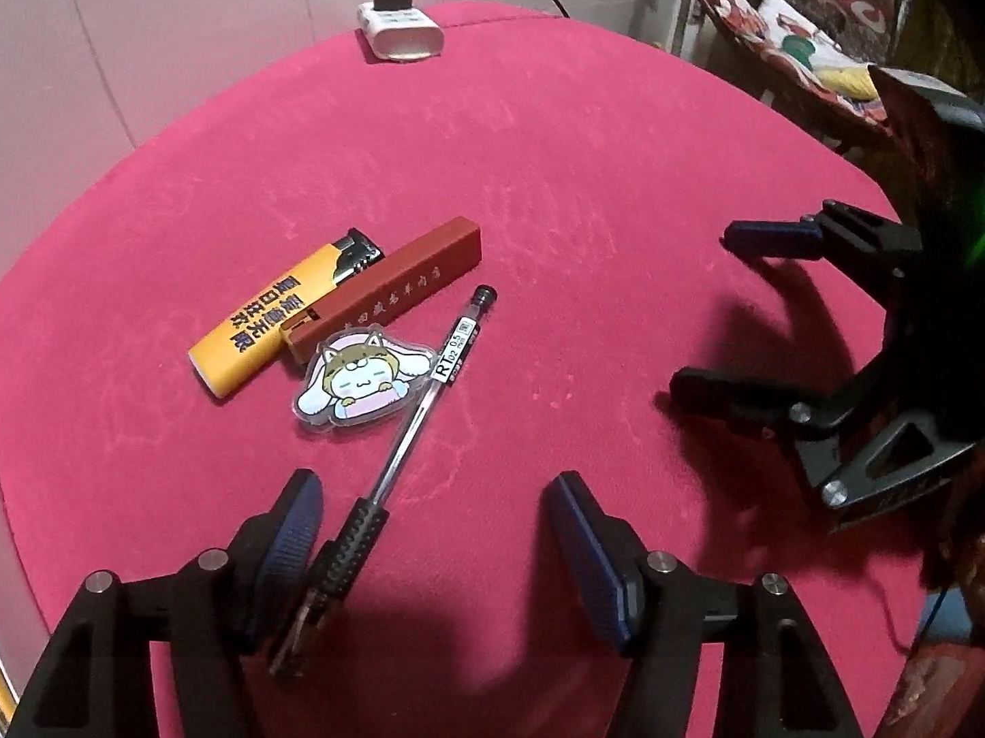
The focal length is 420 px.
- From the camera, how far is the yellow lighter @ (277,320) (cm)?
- 13.3 centimeters
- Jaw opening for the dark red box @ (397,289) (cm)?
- 2.0 centimeters
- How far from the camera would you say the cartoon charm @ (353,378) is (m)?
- 0.121 meters
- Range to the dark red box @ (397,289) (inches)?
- 5.4 inches
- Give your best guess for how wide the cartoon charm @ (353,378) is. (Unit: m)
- 0.032 meters
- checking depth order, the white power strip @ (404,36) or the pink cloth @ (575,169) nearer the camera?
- The pink cloth
